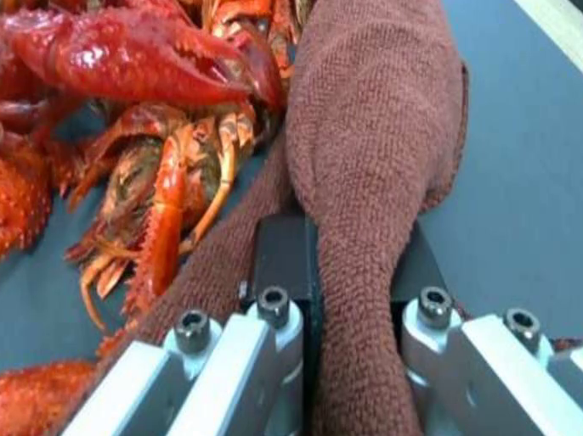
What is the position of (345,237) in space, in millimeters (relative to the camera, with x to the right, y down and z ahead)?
(13, 4, 103)

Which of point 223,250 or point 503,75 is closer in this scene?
point 223,250

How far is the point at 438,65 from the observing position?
13.2 centimetres

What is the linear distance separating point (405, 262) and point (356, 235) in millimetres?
14

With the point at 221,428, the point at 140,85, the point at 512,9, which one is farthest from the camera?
the point at 512,9

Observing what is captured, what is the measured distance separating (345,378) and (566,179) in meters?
0.211

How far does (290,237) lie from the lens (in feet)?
0.363

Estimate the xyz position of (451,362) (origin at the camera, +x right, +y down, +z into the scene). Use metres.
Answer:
(0.031, 0.021, 0.081)

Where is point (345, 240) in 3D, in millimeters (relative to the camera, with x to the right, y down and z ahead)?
(13, 4, 102)

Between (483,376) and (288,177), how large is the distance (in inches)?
2.95

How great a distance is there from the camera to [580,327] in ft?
0.608

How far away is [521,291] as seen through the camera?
0.189 metres

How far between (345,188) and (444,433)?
48 mm

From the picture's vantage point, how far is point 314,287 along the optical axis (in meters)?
0.099

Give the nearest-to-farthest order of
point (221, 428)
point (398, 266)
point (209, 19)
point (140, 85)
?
point (221, 428), point (398, 266), point (140, 85), point (209, 19)

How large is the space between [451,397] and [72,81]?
125mm

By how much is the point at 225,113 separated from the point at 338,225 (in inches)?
2.76

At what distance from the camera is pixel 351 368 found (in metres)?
0.089

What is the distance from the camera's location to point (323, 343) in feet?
0.315

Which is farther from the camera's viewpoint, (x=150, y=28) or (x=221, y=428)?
(x=150, y=28)

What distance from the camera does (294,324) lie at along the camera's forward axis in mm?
89

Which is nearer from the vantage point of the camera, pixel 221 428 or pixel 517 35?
pixel 221 428

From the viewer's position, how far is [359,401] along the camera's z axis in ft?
0.283
